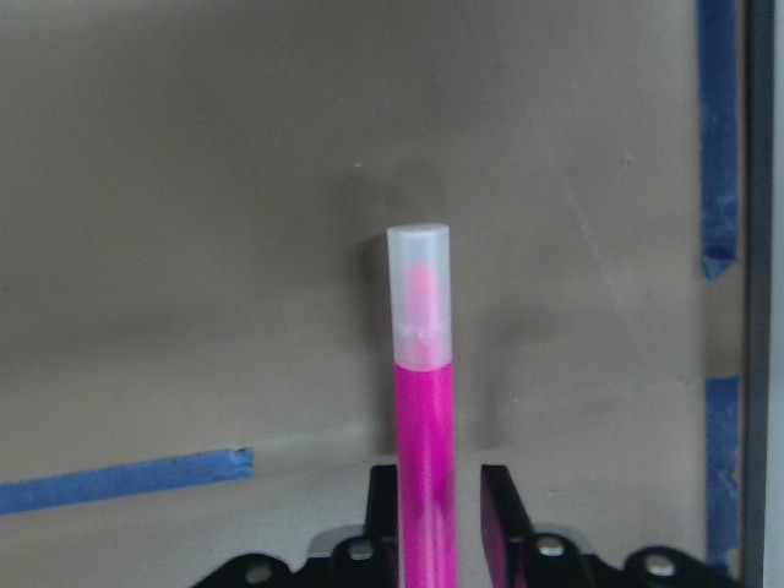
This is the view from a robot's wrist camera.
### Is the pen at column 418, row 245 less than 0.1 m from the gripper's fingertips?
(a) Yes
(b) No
a

